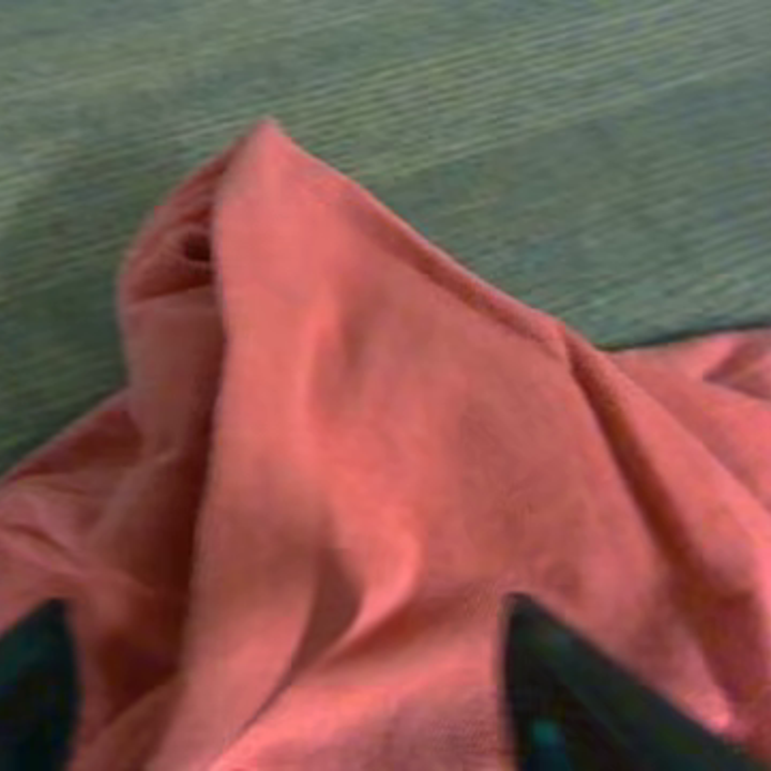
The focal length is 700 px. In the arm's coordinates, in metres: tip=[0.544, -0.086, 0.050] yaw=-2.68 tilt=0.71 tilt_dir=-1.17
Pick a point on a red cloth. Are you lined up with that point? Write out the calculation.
Red cloth: at (373, 457)
Where the gripper would land if lowered straight down: (280, 621)
Gap right in the picture ≈ 0.016 m
Gap up in the picture ≈ 0.028 m
Picture right, in the arm's axes = (cos(yaw), sin(yaw)) = (cos(-2.68), sin(-2.68)) = (-0.895, -0.445)
Picture up, in the arm's axes = (-sin(yaw), cos(yaw)) = (0.445, -0.895)
Move = gap right × picture right + gap up × picture up = 0.016 × (-0.895, -0.445) + 0.028 × (0.445, -0.895) = (-0.002, -0.032) m
Goal = tip + move = (0.544, -0.086) + (-0.002, -0.032) = (0.542, -0.118) m
Distance to move = √((-0.002)² + (-0.032)²) = 0.032 m
Lined up (within 0.02 m)? 0.032 ≥ 0.02, so no
